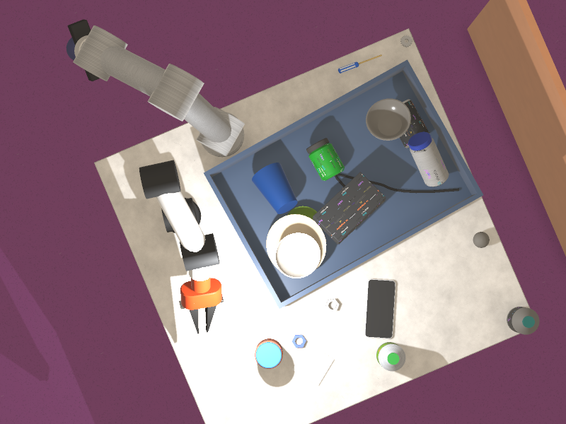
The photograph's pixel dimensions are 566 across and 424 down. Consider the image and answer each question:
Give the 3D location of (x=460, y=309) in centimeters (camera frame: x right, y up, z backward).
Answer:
(46.9, -25.6, -410.2)

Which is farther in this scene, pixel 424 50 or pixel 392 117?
pixel 424 50

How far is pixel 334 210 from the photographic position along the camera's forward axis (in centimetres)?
400.3

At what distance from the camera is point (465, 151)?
4915 mm

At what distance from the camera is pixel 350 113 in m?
4.115

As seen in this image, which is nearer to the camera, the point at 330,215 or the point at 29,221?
the point at 330,215

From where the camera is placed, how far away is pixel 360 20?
492.8 cm

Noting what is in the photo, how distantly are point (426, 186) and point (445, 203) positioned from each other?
6.6cm

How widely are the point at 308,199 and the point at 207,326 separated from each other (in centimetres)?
47.6

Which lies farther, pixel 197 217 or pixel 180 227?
pixel 197 217

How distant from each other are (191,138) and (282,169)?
26.3cm

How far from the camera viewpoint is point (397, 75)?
4.118 meters

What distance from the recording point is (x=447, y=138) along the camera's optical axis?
399.5 cm

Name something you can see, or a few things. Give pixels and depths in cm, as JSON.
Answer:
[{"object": "bottle", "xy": [523, 320], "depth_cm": 394.6}, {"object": "cup", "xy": [275, 187], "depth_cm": 401.5}]

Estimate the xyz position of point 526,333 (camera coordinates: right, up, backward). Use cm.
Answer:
(62.4, -31.1, -398.6)

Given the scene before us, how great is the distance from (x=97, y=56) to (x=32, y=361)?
163.7 centimetres

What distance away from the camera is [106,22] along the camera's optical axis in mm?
4930

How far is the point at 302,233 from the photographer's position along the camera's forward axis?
4.007m
